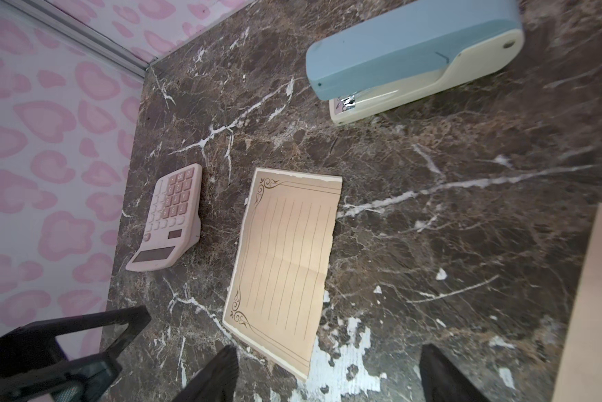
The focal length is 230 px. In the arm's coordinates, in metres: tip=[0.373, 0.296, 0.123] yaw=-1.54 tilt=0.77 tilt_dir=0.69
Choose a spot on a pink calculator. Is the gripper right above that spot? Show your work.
Pink calculator: at (172, 228)
Where the gripper would land: (395, 285)
Offset right in the image ≈ -0.302 m
Offset up in the image ≈ 0.049 m
Image right, in the arm's axes = (cos(yaw), sin(yaw)) = (cos(-1.54), sin(-1.54)) = (0.031, -1.000)
Image up, in the arm's axes = (-sin(yaw), cos(yaw)) = (1.000, 0.031)
Move = offset right * image right + offset up * image up = -0.302 * (0.031, -1.000) + 0.049 * (1.000, 0.031) = (0.040, 0.304) m
Goal = tip + move = (0.373, 0.296) + (0.040, 0.304) = (0.413, 0.600) m
Length of the move = sqrt(0.040^2 + 0.304^2) = 0.307 m
Lined up (within 0.02 m)? 0.307 >= 0.02, so no
